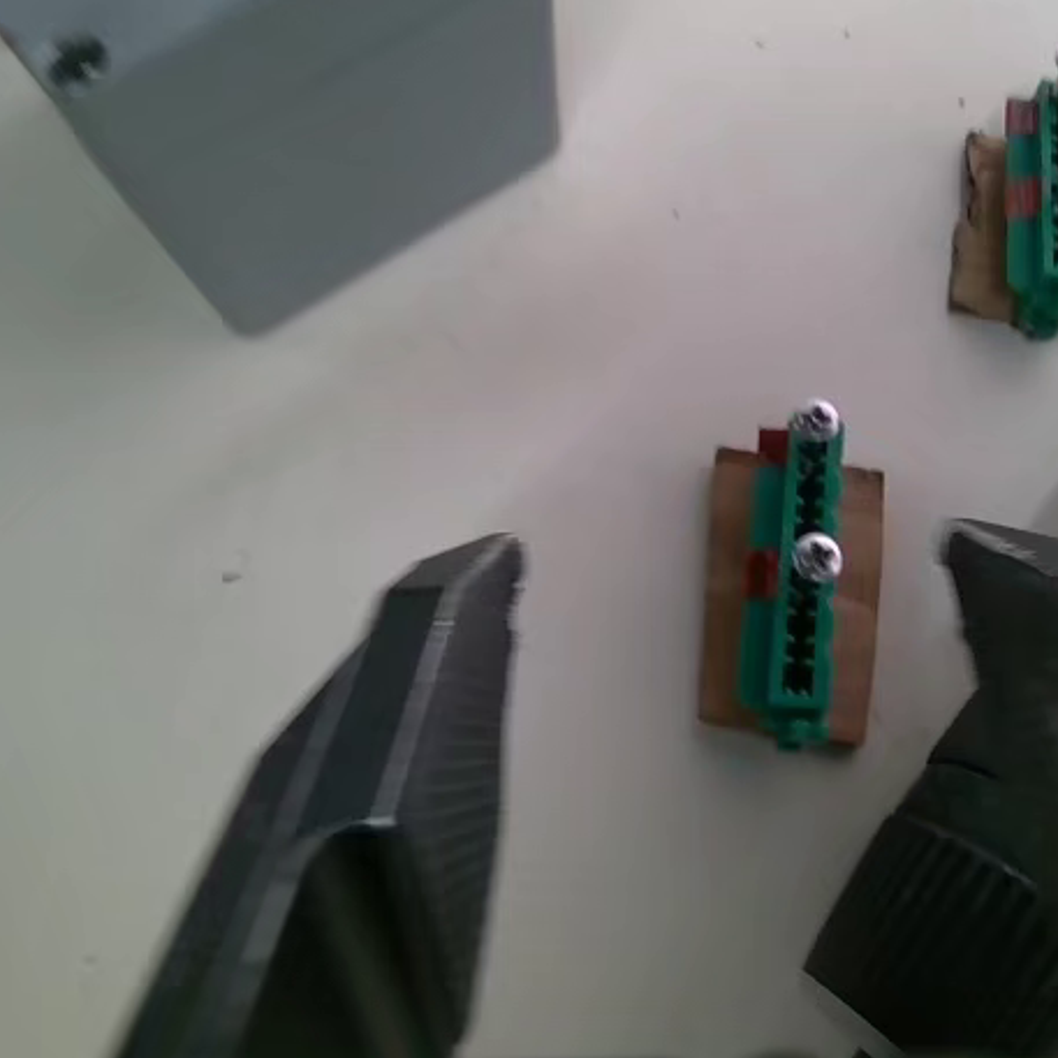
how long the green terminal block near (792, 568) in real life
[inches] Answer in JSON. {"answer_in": 1.9}
